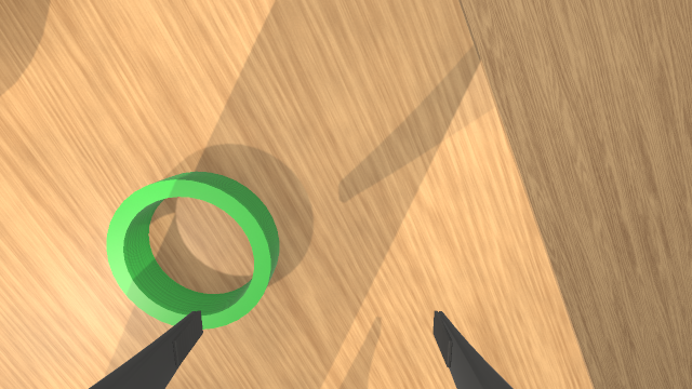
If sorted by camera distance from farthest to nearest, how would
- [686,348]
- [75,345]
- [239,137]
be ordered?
[686,348] → [75,345] → [239,137]

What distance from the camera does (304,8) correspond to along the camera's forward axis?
6.70 inches

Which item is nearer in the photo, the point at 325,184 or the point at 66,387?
the point at 325,184

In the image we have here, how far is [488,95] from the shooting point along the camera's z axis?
18.1 cm

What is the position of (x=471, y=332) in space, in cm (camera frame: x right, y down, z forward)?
(8.9, 9.8, 22.2)

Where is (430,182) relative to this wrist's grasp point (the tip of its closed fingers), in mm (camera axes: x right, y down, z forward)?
(66, -66, 50)

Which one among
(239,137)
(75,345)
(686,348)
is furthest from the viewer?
(686,348)

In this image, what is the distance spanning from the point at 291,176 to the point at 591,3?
1245mm

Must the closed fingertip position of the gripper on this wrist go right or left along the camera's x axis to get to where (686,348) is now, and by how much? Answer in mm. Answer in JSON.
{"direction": "right", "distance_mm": 1402}

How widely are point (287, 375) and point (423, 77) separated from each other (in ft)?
0.74

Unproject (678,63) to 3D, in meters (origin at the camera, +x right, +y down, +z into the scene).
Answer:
(1.066, -0.421, 1.005)

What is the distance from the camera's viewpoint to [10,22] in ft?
0.57

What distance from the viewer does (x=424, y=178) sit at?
19.4 cm

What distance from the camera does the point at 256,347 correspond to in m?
0.23

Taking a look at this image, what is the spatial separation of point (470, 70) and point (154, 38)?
0.18 m

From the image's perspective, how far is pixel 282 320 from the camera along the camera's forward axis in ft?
0.72

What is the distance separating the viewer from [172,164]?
0.19 m

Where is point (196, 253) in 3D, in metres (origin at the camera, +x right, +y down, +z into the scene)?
(-0.099, 0.039, 0.208)

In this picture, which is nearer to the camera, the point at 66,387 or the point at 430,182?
the point at 430,182

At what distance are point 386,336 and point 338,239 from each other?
0.08m

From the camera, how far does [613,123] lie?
1055 mm

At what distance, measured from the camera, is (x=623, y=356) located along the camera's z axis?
1.29 m

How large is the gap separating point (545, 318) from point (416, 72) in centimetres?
18.8

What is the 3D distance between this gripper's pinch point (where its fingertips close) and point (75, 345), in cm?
20.8

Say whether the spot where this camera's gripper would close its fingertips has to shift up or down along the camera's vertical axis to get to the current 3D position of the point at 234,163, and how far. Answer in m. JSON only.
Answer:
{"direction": "up", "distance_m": 0.078}

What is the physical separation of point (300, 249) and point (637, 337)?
1700 millimetres
